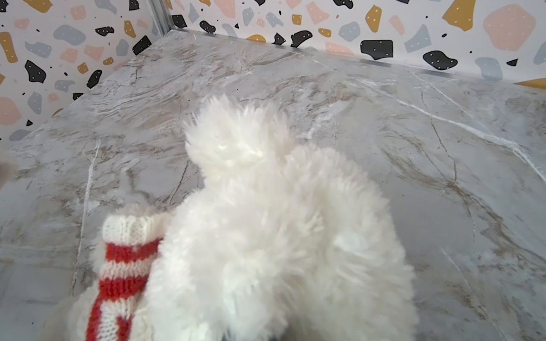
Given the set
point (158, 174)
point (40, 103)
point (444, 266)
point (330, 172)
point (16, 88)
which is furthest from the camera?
point (40, 103)

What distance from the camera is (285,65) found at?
0.536 metres

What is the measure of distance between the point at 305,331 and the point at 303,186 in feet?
0.134

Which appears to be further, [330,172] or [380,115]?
[380,115]

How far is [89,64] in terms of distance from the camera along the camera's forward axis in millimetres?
609

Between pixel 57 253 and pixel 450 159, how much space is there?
1.588 feet

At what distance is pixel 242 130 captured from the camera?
0.119m

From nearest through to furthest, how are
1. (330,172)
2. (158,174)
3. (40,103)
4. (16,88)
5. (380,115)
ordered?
(330,172)
(158,174)
(380,115)
(16,88)
(40,103)

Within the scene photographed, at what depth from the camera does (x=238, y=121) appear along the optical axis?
0.398ft

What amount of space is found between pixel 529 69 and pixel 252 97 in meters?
0.407

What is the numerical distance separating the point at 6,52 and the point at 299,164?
0.650 m

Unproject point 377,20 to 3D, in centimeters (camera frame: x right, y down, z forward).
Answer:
(17.6, -23.9, 50.1)

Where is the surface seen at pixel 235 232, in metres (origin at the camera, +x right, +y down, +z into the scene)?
(-0.012, 0.018, 0.092)

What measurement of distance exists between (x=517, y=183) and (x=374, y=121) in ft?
0.541

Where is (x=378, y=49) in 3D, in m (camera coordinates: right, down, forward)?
(0.187, -0.205, 0.532)

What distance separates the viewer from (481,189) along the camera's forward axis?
337 millimetres

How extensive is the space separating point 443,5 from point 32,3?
2.299 feet

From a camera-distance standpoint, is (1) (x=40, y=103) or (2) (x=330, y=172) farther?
(1) (x=40, y=103)

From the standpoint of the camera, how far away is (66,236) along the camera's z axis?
0.347 meters

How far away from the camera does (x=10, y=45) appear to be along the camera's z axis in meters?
0.483

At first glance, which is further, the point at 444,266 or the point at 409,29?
the point at 409,29

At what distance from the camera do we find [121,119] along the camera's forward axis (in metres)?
0.487

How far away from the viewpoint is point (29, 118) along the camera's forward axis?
540mm
